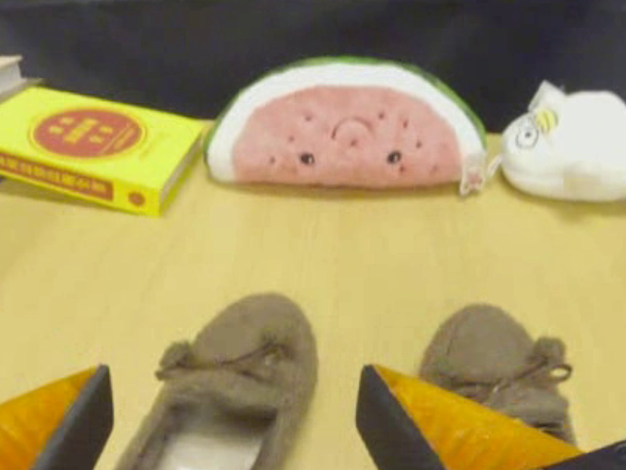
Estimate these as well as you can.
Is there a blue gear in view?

no

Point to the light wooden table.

(333,266)

